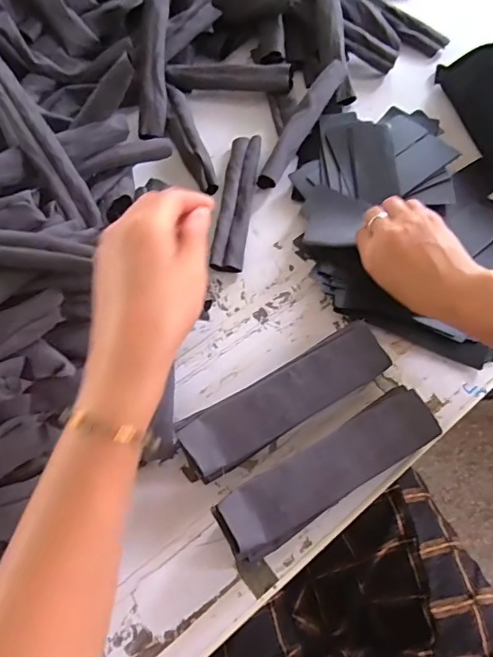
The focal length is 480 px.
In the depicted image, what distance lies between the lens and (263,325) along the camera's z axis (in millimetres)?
477

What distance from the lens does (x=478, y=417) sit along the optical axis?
117.6 cm

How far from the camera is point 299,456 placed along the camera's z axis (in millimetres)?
382

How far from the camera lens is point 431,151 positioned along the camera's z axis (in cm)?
54.5

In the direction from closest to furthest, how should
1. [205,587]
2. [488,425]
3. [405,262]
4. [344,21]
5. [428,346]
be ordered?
[205,587]
[405,262]
[428,346]
[344,21]
[488,425]

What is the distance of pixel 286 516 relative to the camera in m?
0.37

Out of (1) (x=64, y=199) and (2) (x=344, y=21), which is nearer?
(1) (x=64, y=199)

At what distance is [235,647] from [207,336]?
31.1 cm

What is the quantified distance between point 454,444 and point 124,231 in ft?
3.62

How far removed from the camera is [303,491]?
37.5cm

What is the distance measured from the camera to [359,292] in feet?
1.53

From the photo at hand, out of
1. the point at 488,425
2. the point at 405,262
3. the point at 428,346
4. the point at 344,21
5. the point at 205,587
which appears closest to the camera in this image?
the point at 205,587

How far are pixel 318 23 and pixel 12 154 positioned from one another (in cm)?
41.4

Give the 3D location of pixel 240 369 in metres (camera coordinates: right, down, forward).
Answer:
(-0.006, 0.039, 0.458)

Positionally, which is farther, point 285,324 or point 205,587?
point 285,324

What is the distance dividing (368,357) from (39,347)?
27.6 cm

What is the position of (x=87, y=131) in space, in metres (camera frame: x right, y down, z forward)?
(-0.161, -0.200, 0.487)

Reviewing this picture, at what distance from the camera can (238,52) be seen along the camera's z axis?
2.230 ft

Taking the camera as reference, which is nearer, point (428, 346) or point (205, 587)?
point (205, 587)

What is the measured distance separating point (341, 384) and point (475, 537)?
3.025ft

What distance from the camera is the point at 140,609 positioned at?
36.8 cm

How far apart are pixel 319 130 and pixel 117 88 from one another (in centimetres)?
23.0

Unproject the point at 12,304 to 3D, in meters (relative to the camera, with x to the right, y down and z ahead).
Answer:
(-0.185, -0.019, 0.382)
